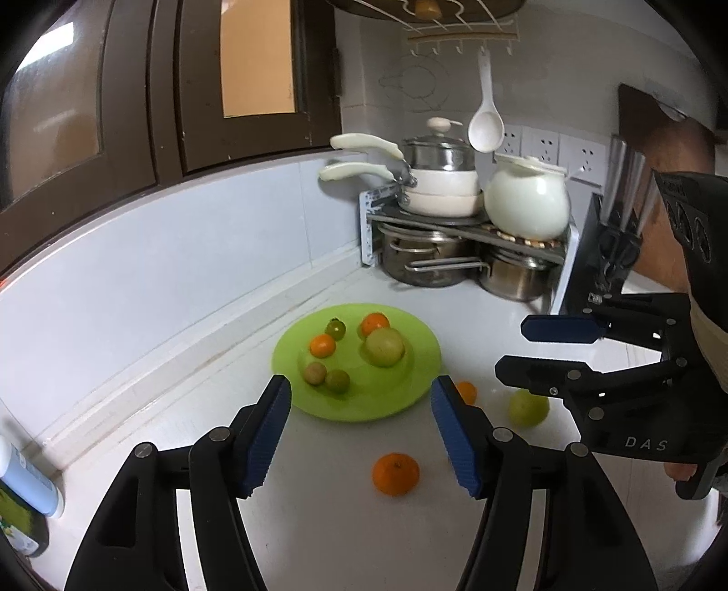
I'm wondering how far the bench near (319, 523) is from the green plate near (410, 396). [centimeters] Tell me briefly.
Between the green plate near (410, 396) and the bench near (319, 523), the distance is 16.9 centimeters.
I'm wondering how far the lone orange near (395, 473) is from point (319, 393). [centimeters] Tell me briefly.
Between point (319, 393) and the lone orange near (395, 473), the distance is 14.0 centimeters.
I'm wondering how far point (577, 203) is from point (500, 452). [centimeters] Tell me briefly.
Between point (500, 452) and point (577, 203), the distance is 61.3 centimeters.
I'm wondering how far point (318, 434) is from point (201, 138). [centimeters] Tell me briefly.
Between point (201, 138) and point (318, 434), the distance is 44.6 centimeters.
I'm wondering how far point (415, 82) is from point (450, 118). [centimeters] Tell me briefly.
Between point (450, 118) and point (415, 82), the distance is 11.0 centimeters.
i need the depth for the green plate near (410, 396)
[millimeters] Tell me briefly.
The green plate near (410, 396) appears at a camera distance of 298 millimeters.
